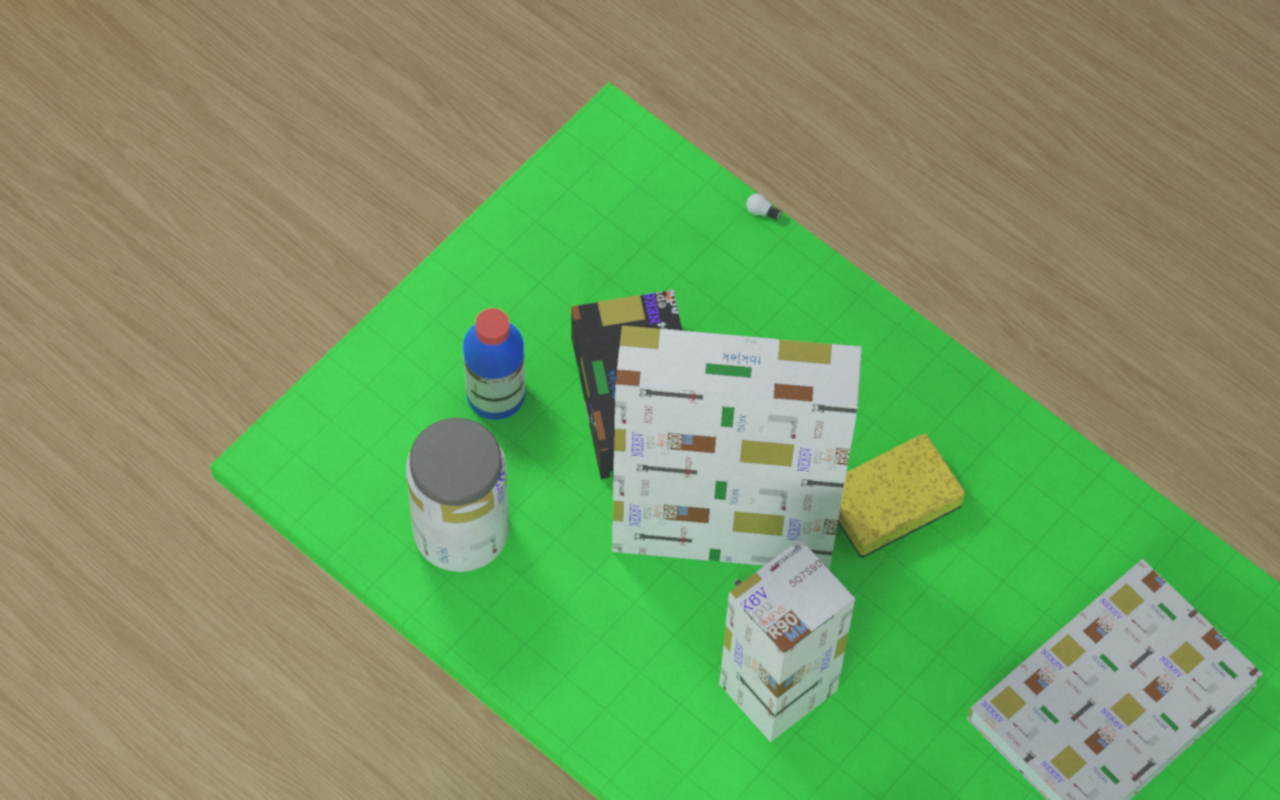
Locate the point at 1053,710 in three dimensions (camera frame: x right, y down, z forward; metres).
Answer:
(0.357, 0.268, 2.741)

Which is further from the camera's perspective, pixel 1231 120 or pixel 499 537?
pixel 1231 120

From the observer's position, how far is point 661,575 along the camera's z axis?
2.822 metres

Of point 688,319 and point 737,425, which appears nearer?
point 737,425

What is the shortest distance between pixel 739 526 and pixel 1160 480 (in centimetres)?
109.1

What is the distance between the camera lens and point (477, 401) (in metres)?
2.867

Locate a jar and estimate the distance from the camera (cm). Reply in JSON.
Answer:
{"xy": [458, 494], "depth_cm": 269.1}

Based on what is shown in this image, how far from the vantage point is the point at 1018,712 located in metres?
2.739

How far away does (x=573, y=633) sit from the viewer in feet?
9.172

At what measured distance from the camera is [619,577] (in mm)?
2821

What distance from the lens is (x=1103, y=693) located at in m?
2.749

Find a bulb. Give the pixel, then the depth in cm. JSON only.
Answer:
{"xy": [763, 207], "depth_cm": 297.7}

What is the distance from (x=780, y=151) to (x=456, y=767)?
2.919 feet

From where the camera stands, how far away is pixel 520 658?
2784 mm

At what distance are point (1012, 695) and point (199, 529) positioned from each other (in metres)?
1.244

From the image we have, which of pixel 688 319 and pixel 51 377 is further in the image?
pixel 51 377

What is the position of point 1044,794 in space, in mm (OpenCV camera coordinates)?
(348, 339, 2734)

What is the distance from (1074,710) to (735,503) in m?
0.344

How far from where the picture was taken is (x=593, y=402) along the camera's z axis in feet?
9.287
